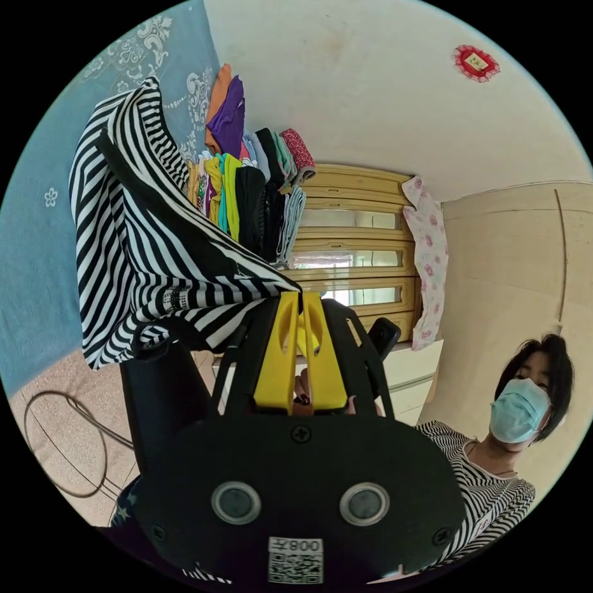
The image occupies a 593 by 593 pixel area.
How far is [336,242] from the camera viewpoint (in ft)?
7.33

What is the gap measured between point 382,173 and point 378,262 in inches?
52.62

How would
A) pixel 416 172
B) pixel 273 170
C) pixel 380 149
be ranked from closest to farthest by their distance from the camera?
1. pixel 273 170
2. pixel 380 149
3. pixel 416 172

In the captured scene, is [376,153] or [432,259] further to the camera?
[432,259]

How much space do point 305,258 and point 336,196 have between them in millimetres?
919

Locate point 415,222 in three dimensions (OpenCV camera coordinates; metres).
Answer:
(1.708, -1.080, 2.117)

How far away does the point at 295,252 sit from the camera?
87.60 inches

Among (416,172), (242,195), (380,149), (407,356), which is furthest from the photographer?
(407,356)

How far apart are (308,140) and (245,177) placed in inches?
61.00

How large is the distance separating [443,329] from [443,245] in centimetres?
164.1

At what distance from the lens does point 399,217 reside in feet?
7.24

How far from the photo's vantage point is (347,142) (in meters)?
1.56

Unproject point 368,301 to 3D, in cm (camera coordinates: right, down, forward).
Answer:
(105.1, 6.5, 247.2)

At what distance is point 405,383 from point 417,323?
126.8cm

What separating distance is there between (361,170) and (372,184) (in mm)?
254

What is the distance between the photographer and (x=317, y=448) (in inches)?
1.68

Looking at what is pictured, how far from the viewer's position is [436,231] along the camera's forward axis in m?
2.22

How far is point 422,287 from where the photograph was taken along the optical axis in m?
2.18

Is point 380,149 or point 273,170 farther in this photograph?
point 380,149

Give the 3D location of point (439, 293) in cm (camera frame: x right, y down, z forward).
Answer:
(226.1, -5.5, 229.2)

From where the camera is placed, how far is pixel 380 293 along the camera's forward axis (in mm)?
2452

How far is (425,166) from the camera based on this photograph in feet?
5.60

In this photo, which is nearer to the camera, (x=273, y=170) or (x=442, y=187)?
(x=273, y=170)
